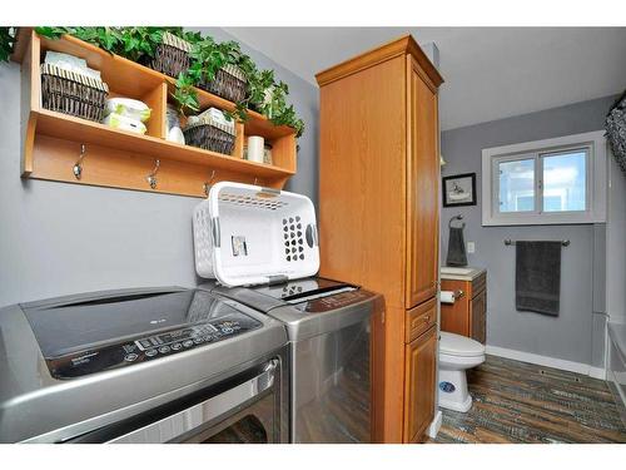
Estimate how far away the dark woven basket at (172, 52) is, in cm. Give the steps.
Endpoints: (181, 38), (164, 74)
Actual span: about 14.9 cm
Apparent span = sqrt((181 - 164)^2 + (74 - 38)^2) = 40 px
Focal length: about 290 px
Depth = focal length * actual span / apparent span = 290 * 14.9 / 40 = 108.0 cm
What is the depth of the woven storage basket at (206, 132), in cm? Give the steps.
Endpoints: (183, 134), (235, 134)
Actual span: about 22.0 cm
Apparent span = 235 - 183 = 52 px
Depth = focal length * actual span / apparent span = 290 * 22.0 / 52 = 122.7 cm
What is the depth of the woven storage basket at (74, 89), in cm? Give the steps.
Endpoints: (40, 83), (106, 100)
Actual span: about 20.6 cm
Apparent span = sqrt((106 - 40)^2 + (100 - 83)^2) = 68 px
Depth = focal length * actual span / apparent span = 290 * 20.6 / 68 = 87.9 cm
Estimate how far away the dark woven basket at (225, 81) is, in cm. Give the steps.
Endpoints: (204, 82), (244, 99)
Actual span: about 18.8 cm
Apparent span = sqrt((244 - 204)^2 + (99 - 82)^2) = 43 px
Depth = focal length * actual span / apparent span = 290 * 18.8 / 43 = 126.8 cm
